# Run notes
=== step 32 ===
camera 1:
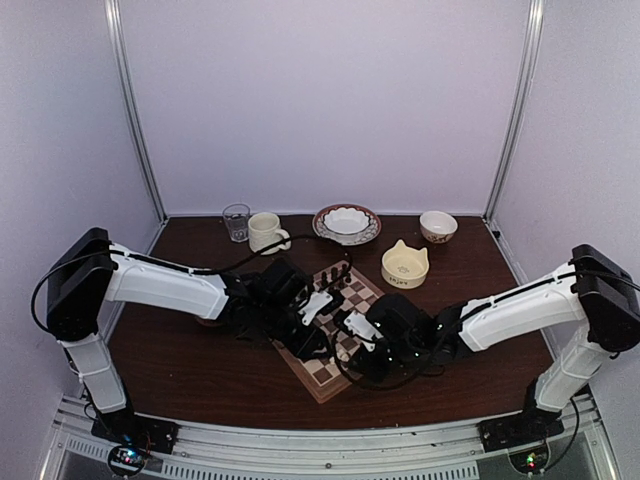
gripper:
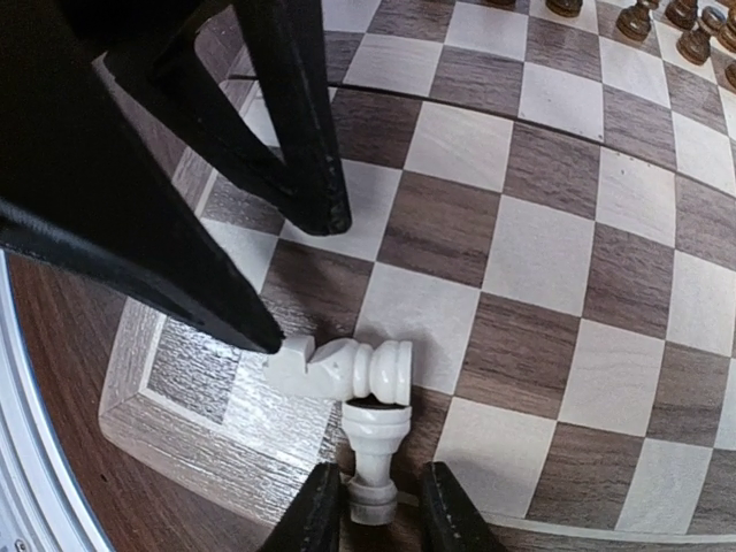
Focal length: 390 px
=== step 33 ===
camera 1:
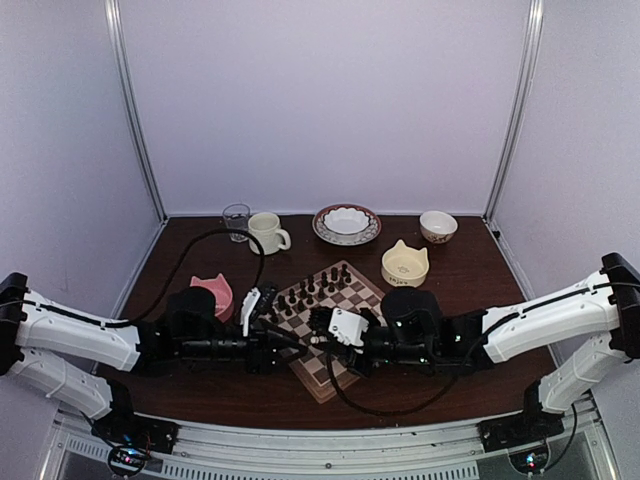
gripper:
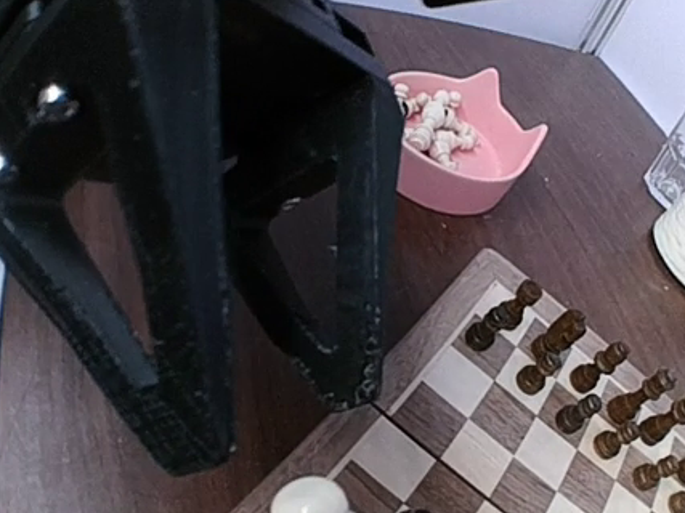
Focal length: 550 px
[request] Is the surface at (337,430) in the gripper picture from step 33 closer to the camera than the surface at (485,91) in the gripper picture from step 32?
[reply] No
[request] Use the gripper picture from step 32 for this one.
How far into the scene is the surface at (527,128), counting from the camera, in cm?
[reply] 11.4 cm
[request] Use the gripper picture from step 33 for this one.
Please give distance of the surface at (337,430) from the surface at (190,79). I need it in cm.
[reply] 19.3 cm
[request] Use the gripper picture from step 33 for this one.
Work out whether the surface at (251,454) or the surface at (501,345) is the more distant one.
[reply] The surface at (501,345)
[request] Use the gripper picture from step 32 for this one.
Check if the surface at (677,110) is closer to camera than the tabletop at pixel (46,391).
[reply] Yes
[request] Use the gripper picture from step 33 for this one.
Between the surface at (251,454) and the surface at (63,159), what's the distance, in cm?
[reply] 19.0 cm
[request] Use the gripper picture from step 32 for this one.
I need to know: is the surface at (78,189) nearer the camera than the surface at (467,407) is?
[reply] Yes
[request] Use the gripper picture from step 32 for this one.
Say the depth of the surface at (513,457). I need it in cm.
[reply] 9.3 cm
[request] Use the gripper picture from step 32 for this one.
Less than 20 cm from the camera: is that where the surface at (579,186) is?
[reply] Yes
